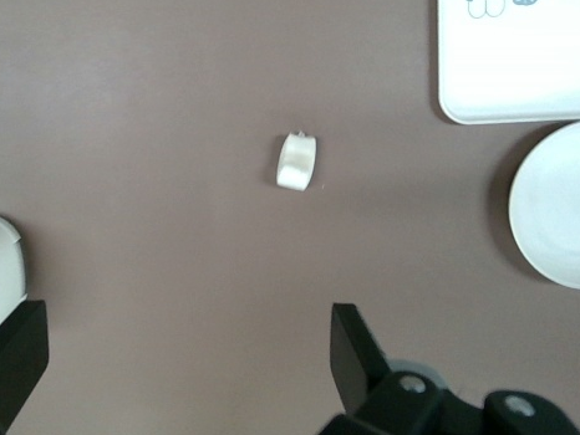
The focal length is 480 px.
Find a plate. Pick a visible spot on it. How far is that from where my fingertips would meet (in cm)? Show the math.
Where the fingertips would meet: pixel (188, 331), depth: about 16.4 cm
Plate: pixel (561, 188), depth: about 57.0 cm
Forward = object depth - fingertip depth = 57.0 - 16.4 = 40.6 cm
Right of the fingertips: about 41.9 cm
Down from the fingertips: about -1.6 cm
Straight-line distance = sqrt(forward^2 + right^2 + down^2) = sqrt(40.6^2 + 41.9^2 + (-1.6)^2) = 58.4 cm
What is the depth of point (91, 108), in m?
0.578
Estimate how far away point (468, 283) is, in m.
0.589
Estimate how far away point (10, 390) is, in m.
0.125
